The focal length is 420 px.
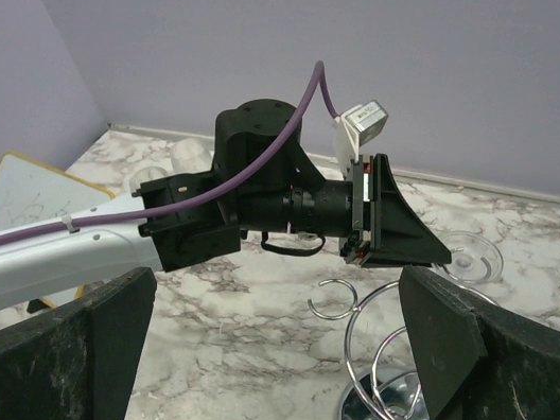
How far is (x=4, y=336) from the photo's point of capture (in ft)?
0.285

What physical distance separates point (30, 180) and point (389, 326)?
0.668 m

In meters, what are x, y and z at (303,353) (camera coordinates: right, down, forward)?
(0.035, 0.210, 0.602)

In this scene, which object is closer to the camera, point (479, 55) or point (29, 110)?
point (479, 55)

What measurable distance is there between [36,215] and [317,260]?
1.625 ft

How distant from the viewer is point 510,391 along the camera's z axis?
73 millimetres

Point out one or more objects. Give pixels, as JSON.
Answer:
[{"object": "rack", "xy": [379, 391]}]

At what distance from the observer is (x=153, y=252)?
1.174 ft

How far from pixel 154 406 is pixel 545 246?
2.174 ft

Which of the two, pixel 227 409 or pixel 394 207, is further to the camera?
pixel 227 409

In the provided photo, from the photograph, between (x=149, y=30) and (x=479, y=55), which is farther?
(x=149, y=30)

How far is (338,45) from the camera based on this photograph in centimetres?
71.7

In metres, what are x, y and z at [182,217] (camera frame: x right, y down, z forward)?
(-0.081, 0.007, 0.351)

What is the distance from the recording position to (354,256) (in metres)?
0.394

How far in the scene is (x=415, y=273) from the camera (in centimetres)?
13.2

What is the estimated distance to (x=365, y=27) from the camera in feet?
2.224

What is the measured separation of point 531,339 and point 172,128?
1032 millimetres

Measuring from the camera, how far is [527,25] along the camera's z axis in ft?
1.921
